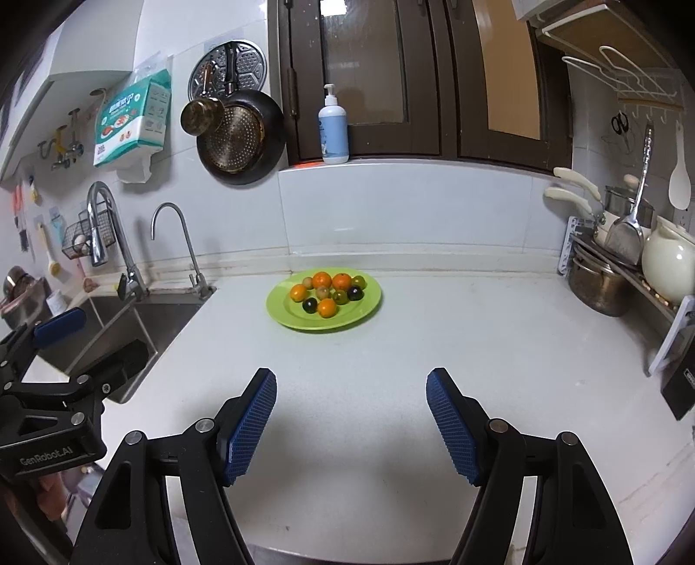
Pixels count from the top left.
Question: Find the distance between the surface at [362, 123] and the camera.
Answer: approx. 20.6 inches

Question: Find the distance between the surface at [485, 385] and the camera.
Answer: approx. 12.4 inches

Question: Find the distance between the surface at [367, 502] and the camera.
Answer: approx. 8.1 inches

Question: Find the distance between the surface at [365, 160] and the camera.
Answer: approx. 21.3 inches

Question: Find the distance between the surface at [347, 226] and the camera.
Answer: approx. 23.1 inches

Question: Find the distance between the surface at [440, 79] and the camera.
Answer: approx. 17.0 inches

